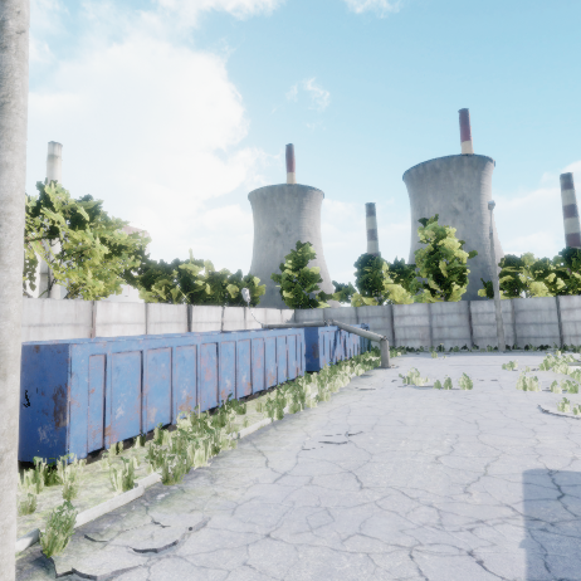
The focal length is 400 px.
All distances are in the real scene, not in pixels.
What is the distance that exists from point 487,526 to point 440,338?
27.5 metres

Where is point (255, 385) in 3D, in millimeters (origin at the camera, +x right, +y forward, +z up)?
(-1145, 13880, -3236)

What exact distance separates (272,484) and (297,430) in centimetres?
320

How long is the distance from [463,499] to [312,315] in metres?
29.5

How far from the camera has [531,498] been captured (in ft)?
18.2

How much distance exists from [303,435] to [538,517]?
199 inches

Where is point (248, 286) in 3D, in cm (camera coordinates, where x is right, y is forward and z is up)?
(-341, 3344, 36)

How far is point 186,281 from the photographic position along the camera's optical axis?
23257 millimetres

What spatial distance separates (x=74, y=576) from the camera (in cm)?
437

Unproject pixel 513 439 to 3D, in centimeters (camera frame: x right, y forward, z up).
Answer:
(458, 818, -305)

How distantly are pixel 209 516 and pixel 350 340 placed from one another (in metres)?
20.0

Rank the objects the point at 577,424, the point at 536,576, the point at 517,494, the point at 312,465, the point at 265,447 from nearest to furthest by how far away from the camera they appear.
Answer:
the point at 536,576
the point at 517,494
the point at 312,465
the point at 265,447
the point at 577,424

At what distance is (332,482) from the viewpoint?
21.3ft

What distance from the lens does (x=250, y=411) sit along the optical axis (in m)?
12.0

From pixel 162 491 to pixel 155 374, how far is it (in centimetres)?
345

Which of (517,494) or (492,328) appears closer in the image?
(517,494)

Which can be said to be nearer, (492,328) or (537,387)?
(537,387)

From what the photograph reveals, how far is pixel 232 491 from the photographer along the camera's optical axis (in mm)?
6341

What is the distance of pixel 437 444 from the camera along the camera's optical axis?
8101 millimetres

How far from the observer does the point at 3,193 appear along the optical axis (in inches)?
146

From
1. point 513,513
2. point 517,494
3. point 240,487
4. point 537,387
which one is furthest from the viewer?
point 537,387

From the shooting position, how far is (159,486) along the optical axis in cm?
670

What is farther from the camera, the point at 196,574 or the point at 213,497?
the point at 213,497
